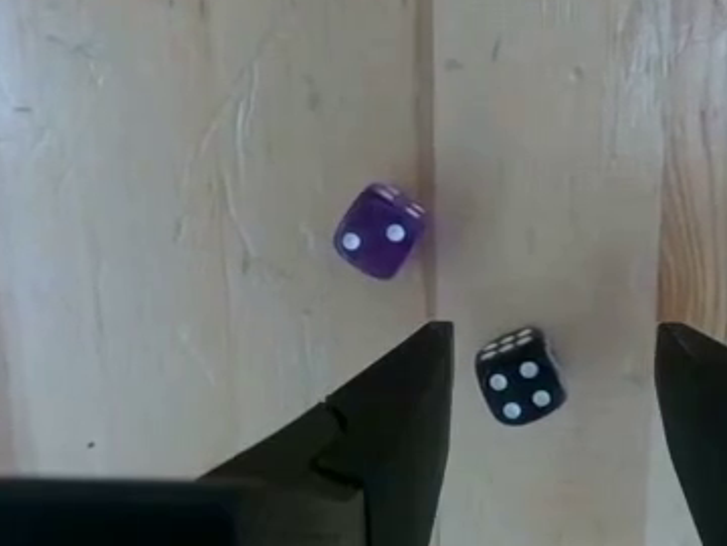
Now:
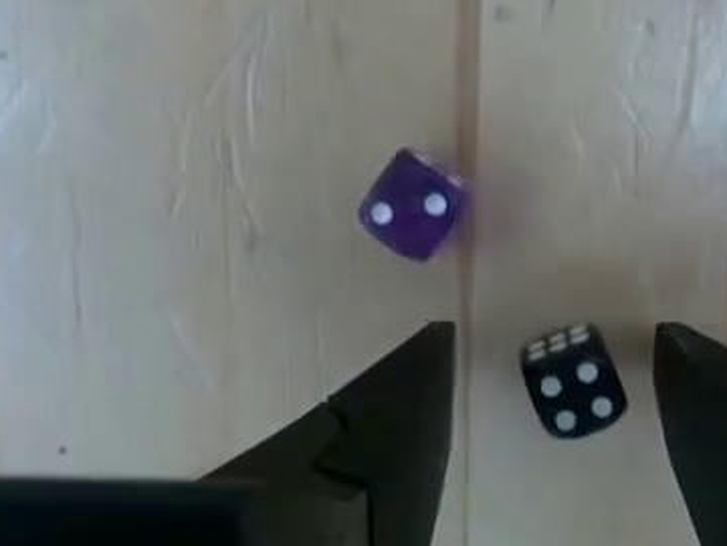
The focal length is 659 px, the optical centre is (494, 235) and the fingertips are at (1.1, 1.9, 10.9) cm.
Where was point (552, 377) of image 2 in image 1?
[499, 373]
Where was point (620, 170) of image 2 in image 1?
[558, 196]
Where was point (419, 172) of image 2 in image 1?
[381, 206]
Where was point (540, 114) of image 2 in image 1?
[487, 149]
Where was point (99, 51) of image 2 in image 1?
[110, 104]
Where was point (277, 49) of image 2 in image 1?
[261, 99]
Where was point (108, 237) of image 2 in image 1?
[123, 262]
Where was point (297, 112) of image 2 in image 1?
[281, 152]
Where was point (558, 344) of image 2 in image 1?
[506, 346]
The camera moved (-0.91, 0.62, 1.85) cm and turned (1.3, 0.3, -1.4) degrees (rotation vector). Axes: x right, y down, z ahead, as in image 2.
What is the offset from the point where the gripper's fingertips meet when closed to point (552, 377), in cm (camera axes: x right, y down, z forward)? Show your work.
In image 1: (499, 373)
Lens distortion: small
Without the rotation = (499, 373) rotated by (-1.3, -0.3, 1.4) degrees = (492, 389)
Shift in x = 492 − 552 = -60 px
Pixels from centre = 492 − 494 = -2 px
Depth = (focal length × move right − pixels from centre × move ahead) / shift = (659 × (-0.91) − (-2) × 1.85) / (-60) = (-599.69 − (-3.7)) / (-60) = -595.99 / (-60) = 9.9 cm
Right of the camera = (x − centre x) × depth / focal length = (552 − 494) × 9.9 / 659 = 0.9 cm
Down from the camera = (y − centre y) × depth / focal length = (377 − 235) × 9.9 / 659 = 2.1 cm
From the fingertips = (right, down, depth) − fingertips = (0.9, 2.1, 9.9) − (1.1, 1.9, 10.9) = (-0.2, 0.2, -1.0) cm
Between the fingers? yes
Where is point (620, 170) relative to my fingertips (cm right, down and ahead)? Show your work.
In image 1: (558, 196)
Lens distortion: small
Without the rotation = (558, 196) rotated by (-1.3, -0.3, 1.4) degrees = (555, 213)
Shift in x = 555 − 620 = -65 px
Pixels from centre = 555 − 494 = 61 px
Depth = (focal length × move right − pixels from centre × move ahead) / shift = (659 × (-0.91) − 61 × 1.85) / (-65) = (-599.69 − 112.85) / (-65) = -712.54 / (-65) = 11.0 cm
Right of the camera = (x − centre x) × depth / focal length = (620 − 494) × 11.0 / 659 = 2.1 cm
Down from the camera = (y − centre y) × depth / focal length = (170 − 235) × 11.0 / 659 = -1.1 cm
From the fingertips = (right, down, depth) − fingertips = (2.1, -1.1, 11.0) − (1.1, 1.9, 10.9) = (1.0, -3.0, 0.1) cm
Between the fingers? no
